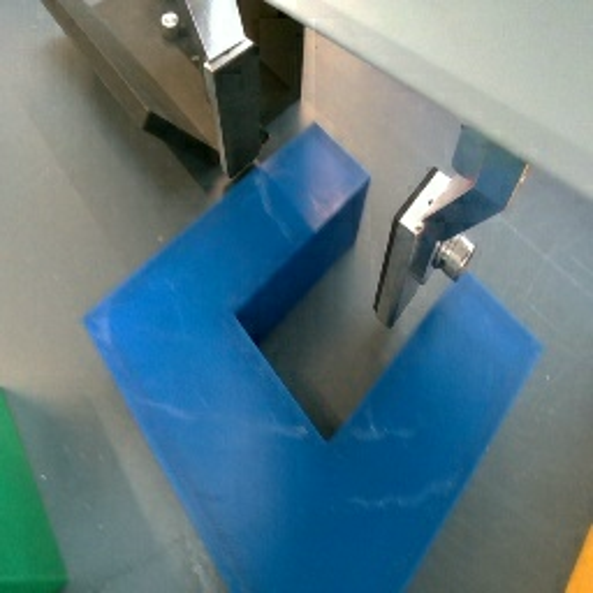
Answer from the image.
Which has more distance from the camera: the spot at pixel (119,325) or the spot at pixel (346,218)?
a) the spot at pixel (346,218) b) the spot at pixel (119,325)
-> a
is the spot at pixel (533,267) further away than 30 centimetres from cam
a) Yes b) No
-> b
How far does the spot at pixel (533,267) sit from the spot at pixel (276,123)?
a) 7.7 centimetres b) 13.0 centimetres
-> b
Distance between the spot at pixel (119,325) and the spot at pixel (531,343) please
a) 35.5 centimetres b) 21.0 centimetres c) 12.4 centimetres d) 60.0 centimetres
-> c
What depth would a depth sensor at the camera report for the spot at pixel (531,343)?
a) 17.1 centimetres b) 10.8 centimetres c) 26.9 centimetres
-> b
